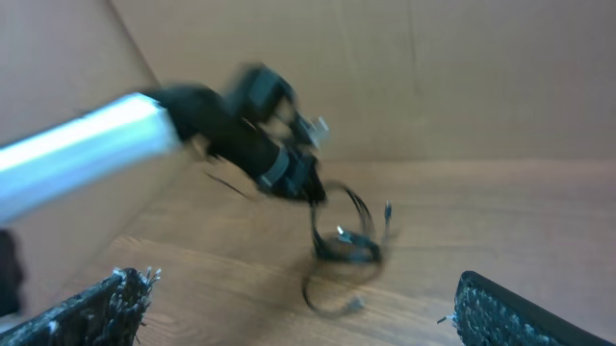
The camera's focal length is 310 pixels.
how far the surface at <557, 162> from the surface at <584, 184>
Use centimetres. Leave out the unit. 7.1
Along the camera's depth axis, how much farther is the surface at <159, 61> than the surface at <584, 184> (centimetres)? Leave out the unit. 41.4
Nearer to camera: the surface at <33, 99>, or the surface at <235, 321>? surface at <235, 321>
